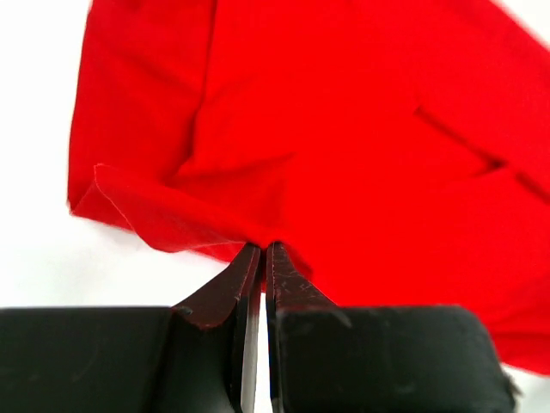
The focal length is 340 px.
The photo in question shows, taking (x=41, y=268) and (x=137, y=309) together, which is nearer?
(x=137, y=309)

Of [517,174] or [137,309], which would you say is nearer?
[137,309]

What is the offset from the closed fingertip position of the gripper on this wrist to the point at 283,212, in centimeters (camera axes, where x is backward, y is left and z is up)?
(-12.5, -1.1, 1.6)

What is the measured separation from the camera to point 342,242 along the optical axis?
294 millimetres

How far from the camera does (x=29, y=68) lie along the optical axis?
235 millimetres

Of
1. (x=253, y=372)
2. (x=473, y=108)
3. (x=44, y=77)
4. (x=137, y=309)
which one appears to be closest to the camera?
(x=137, y=309)

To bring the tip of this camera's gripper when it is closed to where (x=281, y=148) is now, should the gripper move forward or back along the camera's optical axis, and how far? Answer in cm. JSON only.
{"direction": "forward", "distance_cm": 12.1}

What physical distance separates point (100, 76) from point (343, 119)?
0.188 m

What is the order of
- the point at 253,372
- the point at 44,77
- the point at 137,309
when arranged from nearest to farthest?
the point at 137,309 → the point at 253,372 → the point at 44,77

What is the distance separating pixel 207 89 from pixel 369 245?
18.8cm

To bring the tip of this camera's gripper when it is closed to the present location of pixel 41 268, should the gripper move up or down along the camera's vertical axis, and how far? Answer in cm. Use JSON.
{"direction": "down", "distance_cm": 2.7}

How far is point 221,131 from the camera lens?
0.848ft

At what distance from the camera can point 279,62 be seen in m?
0.265

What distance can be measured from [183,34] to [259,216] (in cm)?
15.0

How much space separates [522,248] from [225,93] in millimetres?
330

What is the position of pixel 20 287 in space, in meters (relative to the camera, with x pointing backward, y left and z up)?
(-0.246, 0.191, -0.057)

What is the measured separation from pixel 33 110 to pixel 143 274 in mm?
143

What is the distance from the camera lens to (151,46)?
0.807 ft

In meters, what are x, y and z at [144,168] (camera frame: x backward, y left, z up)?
(-0.253, 0.100, 0.032)

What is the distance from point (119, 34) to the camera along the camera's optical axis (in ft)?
0.788

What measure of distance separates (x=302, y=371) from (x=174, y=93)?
0.257 meters

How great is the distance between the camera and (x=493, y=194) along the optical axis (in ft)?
1.063

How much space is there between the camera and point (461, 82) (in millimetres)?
304

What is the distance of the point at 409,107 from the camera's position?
11.54 inches

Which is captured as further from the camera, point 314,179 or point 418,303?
point 418,303

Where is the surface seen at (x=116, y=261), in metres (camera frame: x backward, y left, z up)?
(-0.259, 0.125, -0.039)

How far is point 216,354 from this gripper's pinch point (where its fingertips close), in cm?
10.0
